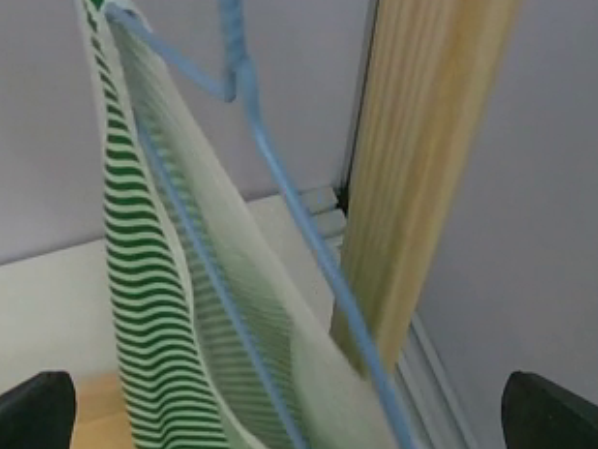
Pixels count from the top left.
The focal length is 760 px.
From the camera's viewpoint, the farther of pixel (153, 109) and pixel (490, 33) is pixel (153, 109).
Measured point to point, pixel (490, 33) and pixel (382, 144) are 7.9 centimetres apart.
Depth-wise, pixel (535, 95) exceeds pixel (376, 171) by 19.0 centimetres.
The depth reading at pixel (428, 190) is 25.3 centimetres.
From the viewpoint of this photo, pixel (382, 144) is 27.2 centimetres away.
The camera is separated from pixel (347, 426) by 23.5 centimetres.
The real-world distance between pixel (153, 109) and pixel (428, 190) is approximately 11.6 centimetres.
